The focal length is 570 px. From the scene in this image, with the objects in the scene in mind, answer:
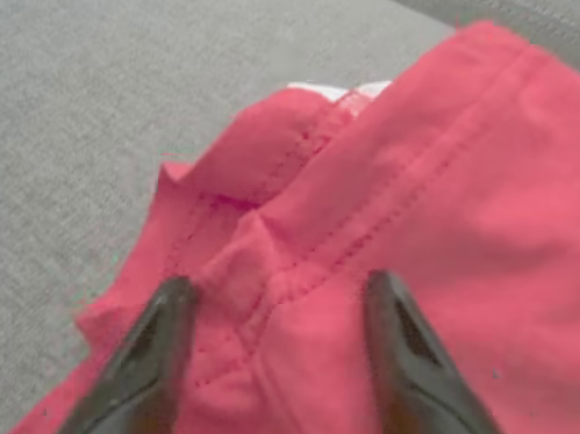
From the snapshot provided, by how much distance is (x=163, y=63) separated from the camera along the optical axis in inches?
8.26

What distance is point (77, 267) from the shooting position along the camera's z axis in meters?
0.143

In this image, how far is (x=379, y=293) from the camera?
96 mm

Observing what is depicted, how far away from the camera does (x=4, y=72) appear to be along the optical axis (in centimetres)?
19.4

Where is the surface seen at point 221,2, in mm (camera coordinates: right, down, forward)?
(-30, -92, 252)

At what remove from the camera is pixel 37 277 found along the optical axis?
0.139 metres

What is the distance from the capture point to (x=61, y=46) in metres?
0.209

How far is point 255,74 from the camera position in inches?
8.36

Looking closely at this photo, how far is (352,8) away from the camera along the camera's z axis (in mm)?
271

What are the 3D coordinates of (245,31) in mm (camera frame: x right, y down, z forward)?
(-18, -75, 236)

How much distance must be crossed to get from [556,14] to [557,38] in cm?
1.8

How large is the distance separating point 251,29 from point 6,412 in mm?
174

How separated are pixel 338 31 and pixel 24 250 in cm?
16.3

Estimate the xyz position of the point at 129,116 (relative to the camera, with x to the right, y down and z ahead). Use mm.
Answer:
(-52, -32, 185)

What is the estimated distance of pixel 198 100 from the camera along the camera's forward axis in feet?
0.641
